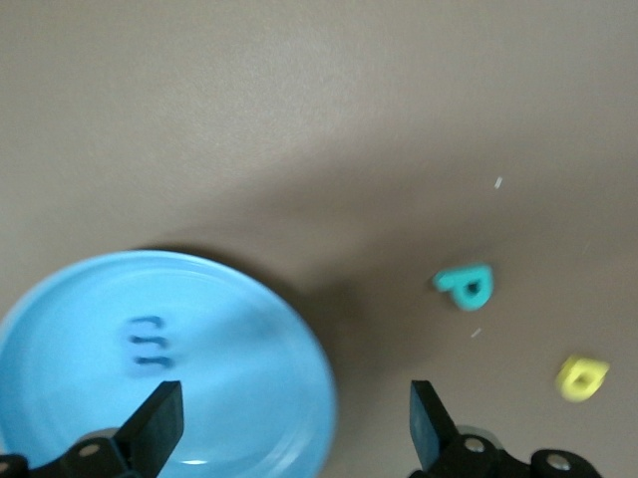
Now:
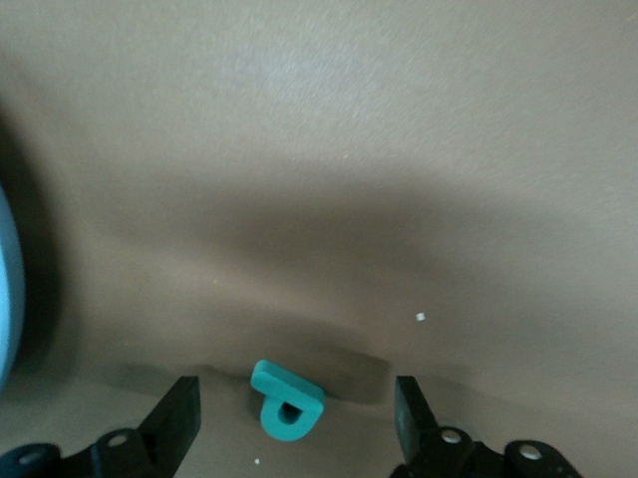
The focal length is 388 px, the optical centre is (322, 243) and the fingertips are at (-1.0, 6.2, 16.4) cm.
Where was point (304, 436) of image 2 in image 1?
[490, 295]
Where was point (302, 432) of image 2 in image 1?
[488, 292]
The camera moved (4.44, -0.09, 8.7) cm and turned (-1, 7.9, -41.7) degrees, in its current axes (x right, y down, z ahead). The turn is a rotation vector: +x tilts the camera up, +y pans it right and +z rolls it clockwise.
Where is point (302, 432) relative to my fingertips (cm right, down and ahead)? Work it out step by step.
Match in image 1: (488, 292)
Lens distortion: small
Without the rotation = (488, 292) rotated by (1, -7.9, 41.7) degrees = (364, 360)
Shift in y = 360 - 432 = -72 px
Pixels from centre = 360 - 243 = 117 px
Depth = (focal length × move down - pixels from centre × move ahead) / shift = (388 × (-0.09) - 117 × 8.7) / (-72) = (-34.92 - 1017.9) / (-72) = -1052.82 / (-72) = 14.6 cm
Right of the camera = (x - centre x) × depth / focal length = (302 - 322) × 14.6 / 388 = -0.8 cm
Down from the camera = (y - centre y) × depth / focal length = (432 - 243) × 14.6 / 388 = 7.1 cm
Offset = (right, down, depth) - fingertips = (-0.8, 7.1, 14.6) - (-1.0, 6.2, 16.4) = (0.2, 0.9, -1.8) cm
Between the fingers? yes
